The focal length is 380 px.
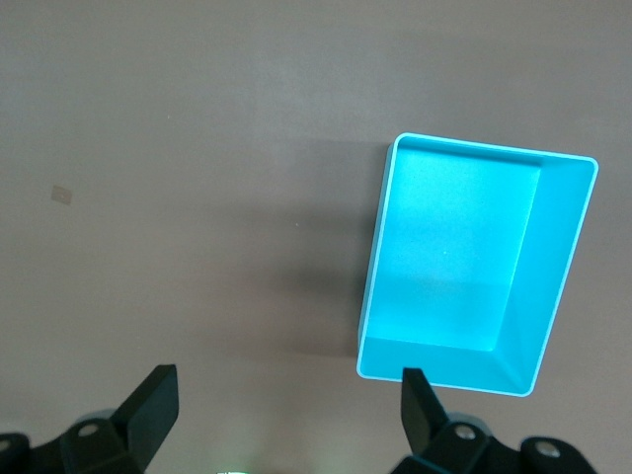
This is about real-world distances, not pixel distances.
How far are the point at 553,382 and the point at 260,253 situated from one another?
0.52 meters

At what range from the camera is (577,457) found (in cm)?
9.5

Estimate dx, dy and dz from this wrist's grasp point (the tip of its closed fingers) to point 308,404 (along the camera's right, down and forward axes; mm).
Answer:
(-6, 218, 473)

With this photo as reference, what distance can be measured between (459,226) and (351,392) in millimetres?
320

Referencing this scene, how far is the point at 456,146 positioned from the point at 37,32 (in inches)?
22.55

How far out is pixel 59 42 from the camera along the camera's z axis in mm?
512

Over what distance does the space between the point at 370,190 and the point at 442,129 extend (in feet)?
0.42

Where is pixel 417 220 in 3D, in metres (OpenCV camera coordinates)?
(0.144, -0.026, 0.558)

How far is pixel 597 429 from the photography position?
63.6 centimetres

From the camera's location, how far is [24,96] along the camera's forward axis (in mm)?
529

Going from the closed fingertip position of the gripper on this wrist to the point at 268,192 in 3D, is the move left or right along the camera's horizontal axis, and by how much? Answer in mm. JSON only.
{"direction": "left", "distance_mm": 62}

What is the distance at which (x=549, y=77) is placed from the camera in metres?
0.51

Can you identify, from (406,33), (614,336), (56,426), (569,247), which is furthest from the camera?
(56,426)

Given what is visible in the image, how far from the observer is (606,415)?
0.63 metres

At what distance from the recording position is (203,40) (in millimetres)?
508

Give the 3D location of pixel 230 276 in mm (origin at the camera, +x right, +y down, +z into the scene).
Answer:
(-135, 59, 586)

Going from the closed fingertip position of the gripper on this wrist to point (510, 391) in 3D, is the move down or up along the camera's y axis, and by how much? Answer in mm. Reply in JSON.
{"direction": "down", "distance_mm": 147}

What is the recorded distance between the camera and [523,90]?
51.4 centimetres

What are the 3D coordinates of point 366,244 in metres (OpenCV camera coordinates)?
(0.072, 0.009, 0.569)

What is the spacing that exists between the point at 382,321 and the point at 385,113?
1.021 feet

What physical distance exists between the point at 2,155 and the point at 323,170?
1.529 ft

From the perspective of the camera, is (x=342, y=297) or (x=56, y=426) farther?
(x=56, y=426)

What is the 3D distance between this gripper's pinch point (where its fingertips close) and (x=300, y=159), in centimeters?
41.6

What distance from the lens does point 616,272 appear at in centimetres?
57.0

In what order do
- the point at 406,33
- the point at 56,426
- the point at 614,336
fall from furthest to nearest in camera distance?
the point at 56,426 > the point at 614,336 > the point at 406,33

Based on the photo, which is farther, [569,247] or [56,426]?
[56,426]

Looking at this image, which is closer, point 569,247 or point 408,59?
point 569,247
